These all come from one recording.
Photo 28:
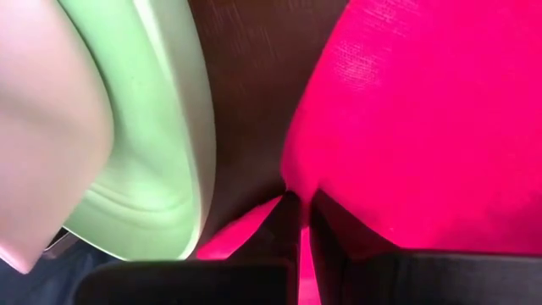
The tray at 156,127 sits 125 millimetres from the camera.
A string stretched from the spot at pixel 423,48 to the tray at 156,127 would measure 108 millimetres.
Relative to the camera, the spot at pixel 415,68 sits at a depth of 78 millimetres.
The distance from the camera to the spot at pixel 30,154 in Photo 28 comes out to 102 millimetres.
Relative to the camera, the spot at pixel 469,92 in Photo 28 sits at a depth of 77 millimetres.
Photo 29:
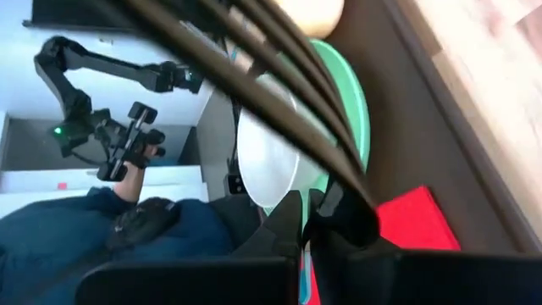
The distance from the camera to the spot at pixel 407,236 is 250 millimetres.
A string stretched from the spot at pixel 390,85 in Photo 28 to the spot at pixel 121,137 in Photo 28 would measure 131 millimetres.
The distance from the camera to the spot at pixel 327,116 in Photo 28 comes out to 95 millimetres.
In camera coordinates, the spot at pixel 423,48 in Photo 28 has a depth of 74 millimetres.
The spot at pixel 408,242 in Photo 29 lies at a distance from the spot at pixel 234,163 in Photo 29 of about 397 millimetres.
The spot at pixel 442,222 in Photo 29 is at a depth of 224 millimetres.
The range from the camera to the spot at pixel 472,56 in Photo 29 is 213 millimetres.
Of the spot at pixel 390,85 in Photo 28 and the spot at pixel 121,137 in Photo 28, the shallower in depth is the spot at pixel 390,85 in Photo 28.
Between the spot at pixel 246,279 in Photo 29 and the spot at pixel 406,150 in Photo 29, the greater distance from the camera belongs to the spot at pixel 406,150 in Photo 29.
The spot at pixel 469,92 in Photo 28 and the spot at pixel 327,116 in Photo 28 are 41 millimetres apart.
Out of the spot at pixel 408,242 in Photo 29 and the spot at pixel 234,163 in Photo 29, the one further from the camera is the spot at pixel 234,163 in Photo 29.
